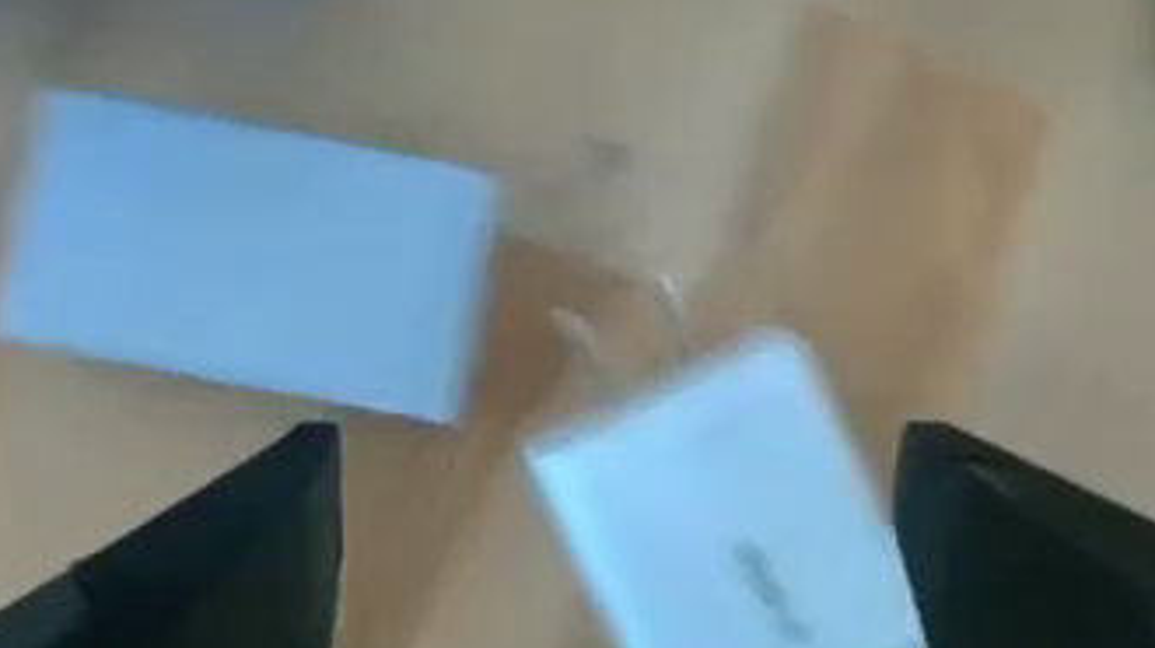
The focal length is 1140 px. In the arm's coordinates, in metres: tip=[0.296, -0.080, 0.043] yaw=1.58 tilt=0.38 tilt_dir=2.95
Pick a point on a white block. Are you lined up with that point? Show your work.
White block: pixel (729, 548)
Going straight down, the gripper lands at: (582, 425)
Offset right in the image ~ 0.019 m
Offset up in the image ~ -0.016 m
Image right, in the arm's axes = (cos(yaw), sin(yaw)) = (cos(1.58), sin(1.58)) = (-0.009, 1.000)
Image up, in the arm's axes = (-sin(yaw), cos(yaw)) = (-1.000, -0.009)
Move = offset right * image right + offset up * image up = 0.019 * (-0.009, 1.000) + (-0.016) * (-1.000, -0.009) = (0.016, 0.019) m
Target = tip + move = (0.296, -0.080) + (0.016, 0.019) = (0.312, -0.061) m
Length of the move = sqrt(0.016**2 + 0.019**2) = 0.025 m
Lined up (within 0.02 m)? 0.025 >= 0.02, so no
